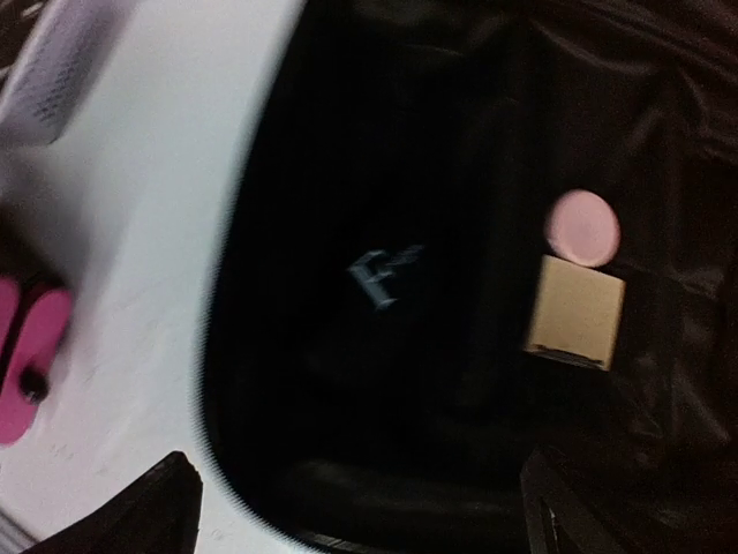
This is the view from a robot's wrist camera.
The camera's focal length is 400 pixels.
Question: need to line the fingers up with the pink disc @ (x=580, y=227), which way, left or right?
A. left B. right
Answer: B

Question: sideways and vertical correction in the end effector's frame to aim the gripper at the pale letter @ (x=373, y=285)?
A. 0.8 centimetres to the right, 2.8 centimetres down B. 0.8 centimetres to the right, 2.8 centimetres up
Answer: A

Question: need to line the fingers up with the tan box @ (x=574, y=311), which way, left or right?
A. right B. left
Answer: A

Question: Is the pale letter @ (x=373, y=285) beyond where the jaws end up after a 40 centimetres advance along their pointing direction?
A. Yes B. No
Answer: B

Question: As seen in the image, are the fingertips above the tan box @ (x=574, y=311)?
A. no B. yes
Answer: A

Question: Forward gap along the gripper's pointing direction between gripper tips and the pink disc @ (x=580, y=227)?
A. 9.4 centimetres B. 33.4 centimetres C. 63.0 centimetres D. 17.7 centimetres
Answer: D

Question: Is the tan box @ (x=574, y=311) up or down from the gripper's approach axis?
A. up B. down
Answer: B

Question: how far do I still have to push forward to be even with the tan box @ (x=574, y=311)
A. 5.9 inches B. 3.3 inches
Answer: A

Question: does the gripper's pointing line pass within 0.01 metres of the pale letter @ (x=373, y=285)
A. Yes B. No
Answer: B

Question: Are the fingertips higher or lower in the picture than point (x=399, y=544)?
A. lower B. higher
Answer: B

